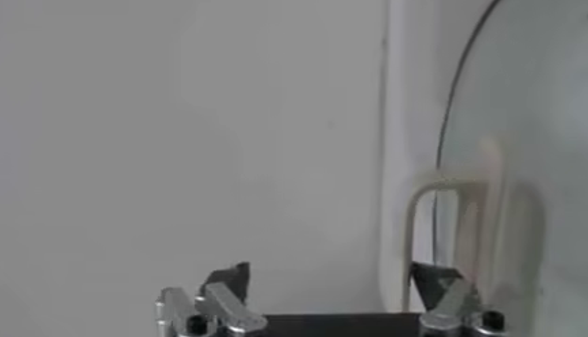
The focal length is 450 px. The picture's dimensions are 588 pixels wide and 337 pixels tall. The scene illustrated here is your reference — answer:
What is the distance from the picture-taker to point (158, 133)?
23.92 inches

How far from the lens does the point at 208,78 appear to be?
0.591 metres

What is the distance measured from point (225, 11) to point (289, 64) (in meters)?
0.105

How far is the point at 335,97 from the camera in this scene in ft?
1.949

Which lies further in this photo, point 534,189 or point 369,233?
point 369,233

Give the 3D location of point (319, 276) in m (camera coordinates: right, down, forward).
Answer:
(0.037, 0.156, 0.647)

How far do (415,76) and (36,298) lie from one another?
0.614 m

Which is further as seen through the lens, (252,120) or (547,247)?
(252,120)

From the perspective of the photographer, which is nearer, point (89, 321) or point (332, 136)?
point (332, 136)

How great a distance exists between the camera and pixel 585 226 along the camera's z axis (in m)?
0.185

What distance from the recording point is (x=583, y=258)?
0.187 metres

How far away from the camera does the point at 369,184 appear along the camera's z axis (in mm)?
618

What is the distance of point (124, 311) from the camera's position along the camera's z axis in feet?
2.184

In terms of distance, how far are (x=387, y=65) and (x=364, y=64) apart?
31mm

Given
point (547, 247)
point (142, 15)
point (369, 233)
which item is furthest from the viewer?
point (369, 233)

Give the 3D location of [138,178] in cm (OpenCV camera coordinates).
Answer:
(-21.4, 1.4, 62.2)

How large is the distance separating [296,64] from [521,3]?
0.377 m

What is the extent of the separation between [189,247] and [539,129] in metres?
0.521

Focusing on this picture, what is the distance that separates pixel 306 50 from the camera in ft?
1.909

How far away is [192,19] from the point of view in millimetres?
575

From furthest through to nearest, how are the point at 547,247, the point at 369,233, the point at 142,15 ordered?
the point at 369,233 → the point at 142,15 → the point at 547,247

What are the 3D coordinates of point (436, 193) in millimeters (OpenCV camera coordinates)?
(120, 21, 373)

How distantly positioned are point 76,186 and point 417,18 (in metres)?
0.492
